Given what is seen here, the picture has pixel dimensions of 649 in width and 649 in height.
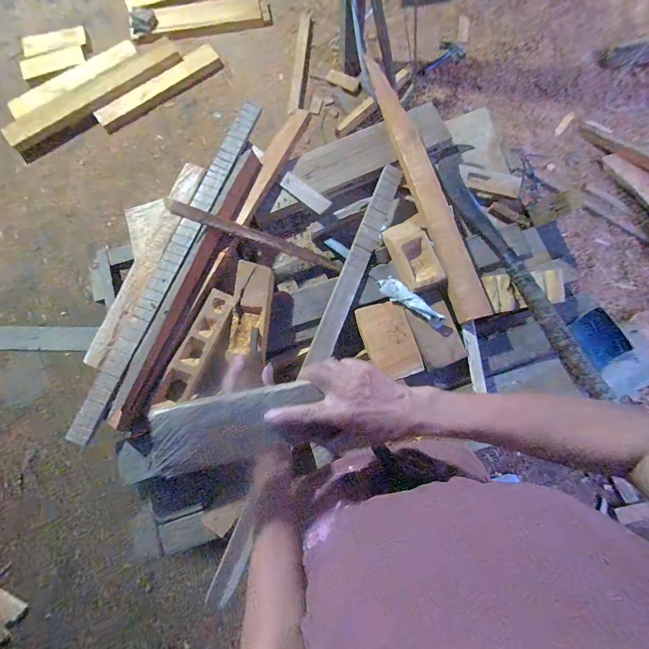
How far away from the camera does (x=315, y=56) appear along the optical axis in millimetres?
1665

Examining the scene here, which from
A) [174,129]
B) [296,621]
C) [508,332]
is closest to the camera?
[296,621]

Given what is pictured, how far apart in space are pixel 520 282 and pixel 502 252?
6.6cm

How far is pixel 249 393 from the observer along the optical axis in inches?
13.71

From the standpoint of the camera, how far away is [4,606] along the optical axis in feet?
3.794

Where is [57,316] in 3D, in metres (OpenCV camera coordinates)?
(-1.050, -0.033, 1.310)

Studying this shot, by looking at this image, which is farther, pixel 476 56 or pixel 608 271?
pixel 476 56

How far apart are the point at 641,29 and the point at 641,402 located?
1900mm

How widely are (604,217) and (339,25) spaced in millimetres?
1479

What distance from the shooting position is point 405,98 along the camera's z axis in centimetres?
152.6

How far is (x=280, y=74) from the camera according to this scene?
1557 millimetres

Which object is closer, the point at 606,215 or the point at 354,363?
the point at 354,363

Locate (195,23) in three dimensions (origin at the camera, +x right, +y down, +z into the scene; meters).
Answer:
(-0.628, -1.471, 1.624)

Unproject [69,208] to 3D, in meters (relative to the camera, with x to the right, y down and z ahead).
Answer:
(-1.087, -0.496, 1.418)

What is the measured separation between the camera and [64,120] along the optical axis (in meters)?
1.510

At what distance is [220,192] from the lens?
2.220 feet

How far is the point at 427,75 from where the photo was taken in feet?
4.973

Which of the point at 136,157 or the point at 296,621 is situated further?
the point at 136,157

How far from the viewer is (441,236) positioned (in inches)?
24.45

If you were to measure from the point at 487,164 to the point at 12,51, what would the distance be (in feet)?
7.347

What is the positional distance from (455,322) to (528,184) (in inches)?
48.69

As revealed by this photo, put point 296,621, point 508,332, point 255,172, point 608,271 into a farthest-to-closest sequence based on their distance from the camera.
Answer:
point 608,271
point 255,172
point 508,332
point 296,621

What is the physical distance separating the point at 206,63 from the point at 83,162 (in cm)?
72.3
